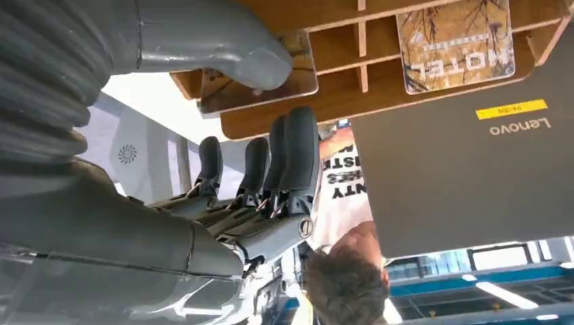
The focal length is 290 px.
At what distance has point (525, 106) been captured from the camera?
33.1 centimetres

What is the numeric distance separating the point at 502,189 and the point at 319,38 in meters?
0.26

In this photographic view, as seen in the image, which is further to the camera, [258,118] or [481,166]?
[481,166]

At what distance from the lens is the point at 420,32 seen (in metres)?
0.15

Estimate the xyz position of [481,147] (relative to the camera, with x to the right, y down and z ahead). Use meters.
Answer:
(0.216, -0.019, 0.323)

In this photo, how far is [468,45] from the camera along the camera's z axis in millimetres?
150

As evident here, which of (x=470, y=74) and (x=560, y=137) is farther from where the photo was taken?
(x=560, y=137)

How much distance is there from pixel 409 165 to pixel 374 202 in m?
0.06

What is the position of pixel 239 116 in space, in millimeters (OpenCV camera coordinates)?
(-32, -33, 199)

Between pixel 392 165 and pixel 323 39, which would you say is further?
pixel 392 165

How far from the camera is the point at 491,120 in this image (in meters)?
0.33

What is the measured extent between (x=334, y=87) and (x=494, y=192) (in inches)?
9.05

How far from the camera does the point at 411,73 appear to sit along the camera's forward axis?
0.513ft

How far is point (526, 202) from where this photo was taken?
0.961 ft

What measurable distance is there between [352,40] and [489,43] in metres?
0.07

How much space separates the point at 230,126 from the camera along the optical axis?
198 mm

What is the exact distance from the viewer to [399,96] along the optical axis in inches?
7.07
